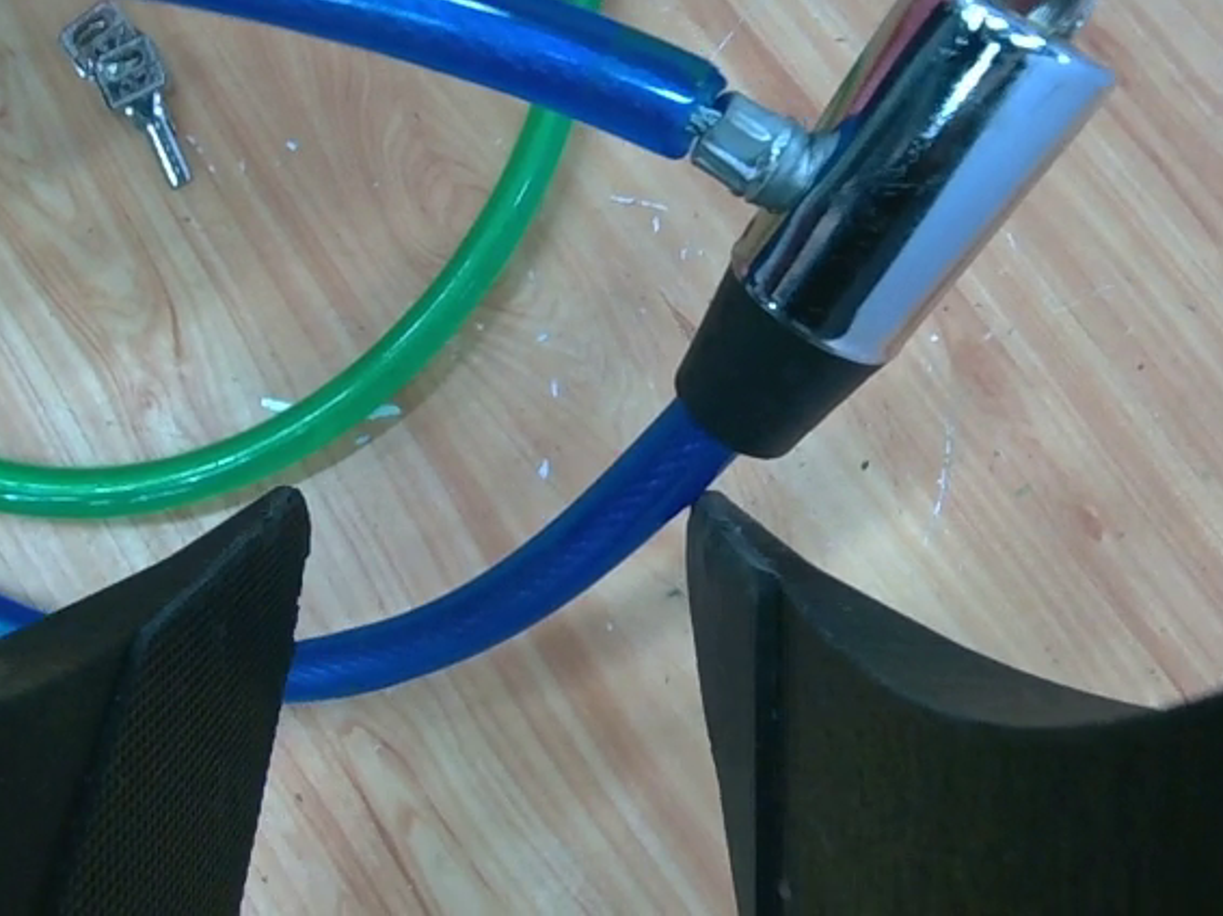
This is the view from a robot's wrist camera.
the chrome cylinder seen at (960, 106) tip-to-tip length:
4cm
